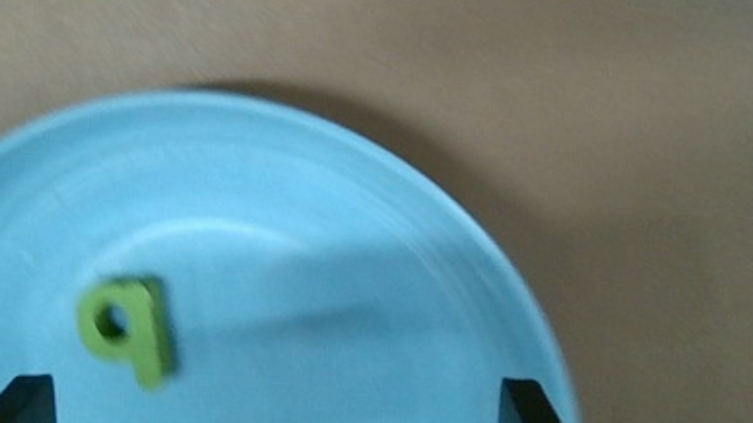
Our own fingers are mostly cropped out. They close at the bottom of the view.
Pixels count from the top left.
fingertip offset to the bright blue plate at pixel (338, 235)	1.4 cm right; 3.1 cm up; 4.5 cm forward.
